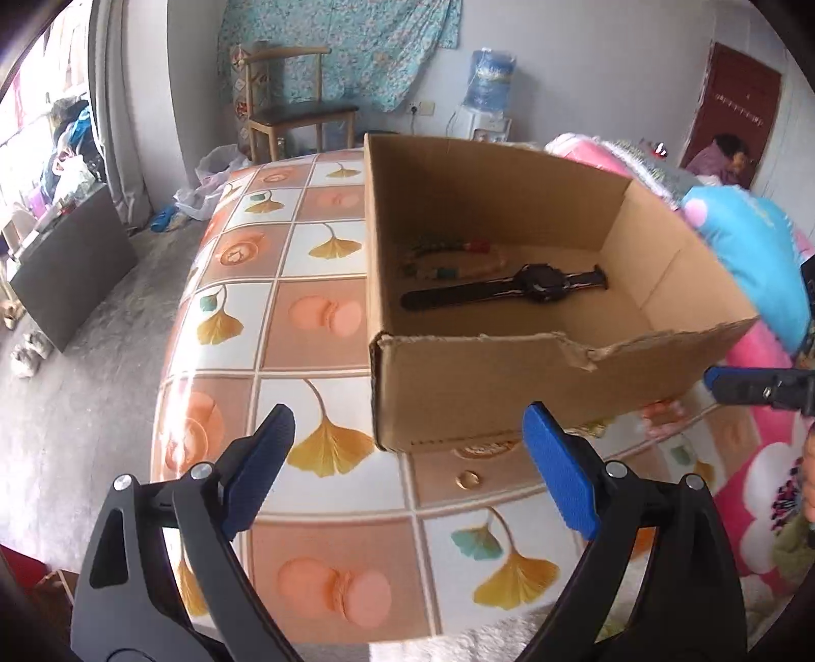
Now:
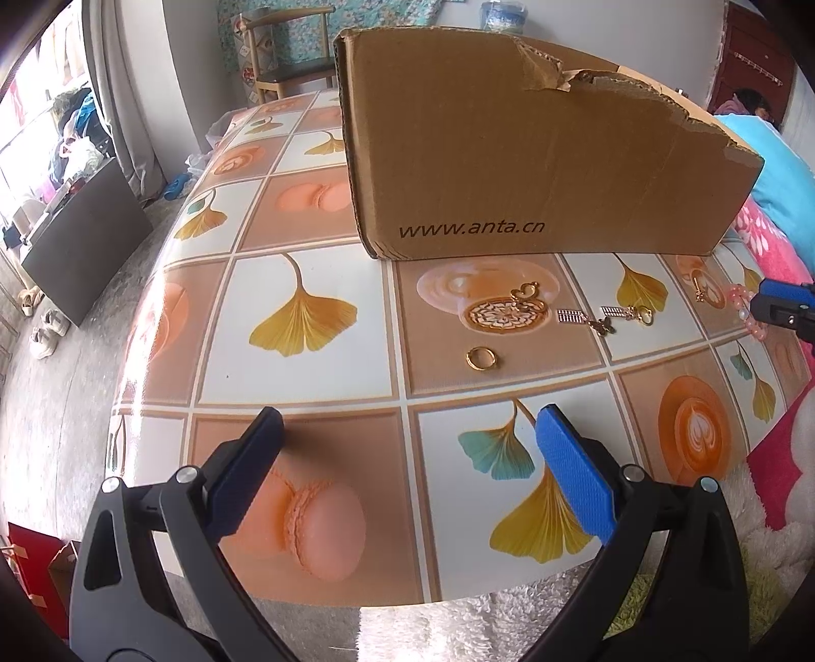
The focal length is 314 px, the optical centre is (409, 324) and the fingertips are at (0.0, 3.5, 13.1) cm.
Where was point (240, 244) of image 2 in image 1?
[261, 361]
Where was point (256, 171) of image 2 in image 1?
[264, 270]
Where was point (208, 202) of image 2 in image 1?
[220, 303]
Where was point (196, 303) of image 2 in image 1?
[229, 420]
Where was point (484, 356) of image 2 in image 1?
[469, 478]
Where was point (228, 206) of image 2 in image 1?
[242, 312]
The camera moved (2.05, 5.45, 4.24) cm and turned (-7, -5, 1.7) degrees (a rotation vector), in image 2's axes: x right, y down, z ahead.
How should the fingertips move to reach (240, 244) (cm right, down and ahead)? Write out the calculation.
Match in image 1: (261, 361)
Lens distortion: too large to triangulate
Depth ≈ 17.2 cm
Right of the camera ≈ -10.7 cm
Down from the camera ≈ -5.1 cm
From the fingertips = (right, down, depth) - fingertips = (-10.7, -5.1, 17.2) - (0.0, 3.5, 13.1) = (-10.7, -8.6, 4.1) cm
Between the fingers? no
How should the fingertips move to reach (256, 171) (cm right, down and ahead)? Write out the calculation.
Match in image 1: (264, 270)
Lens distortion: too large to triangulate
Depth ≈ 22.7 cm
Right of the camera ≈ -13.4 cm
Down from the camera ≈ -13.4 cm
From the fingertips = (right, down, depth) - fingertips = (-13.4, -13.4, 22.7) - (0.0, 3.5, 13.1) = (-13.4, -16.9, 9.6) cm
Between the fingers? no
